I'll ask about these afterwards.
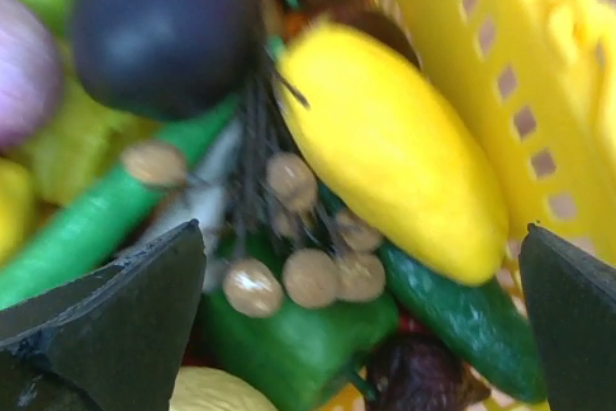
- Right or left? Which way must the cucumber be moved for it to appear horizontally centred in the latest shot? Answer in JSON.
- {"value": "left"}
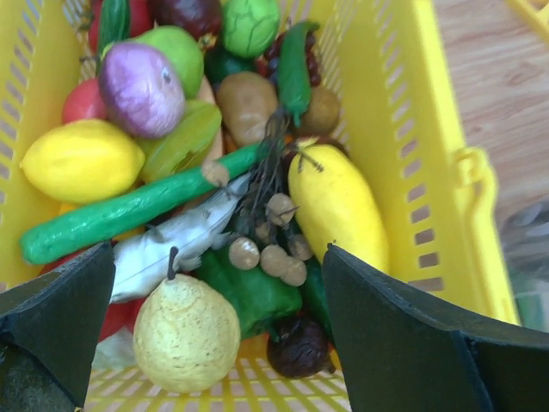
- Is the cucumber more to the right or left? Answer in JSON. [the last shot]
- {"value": "left"}
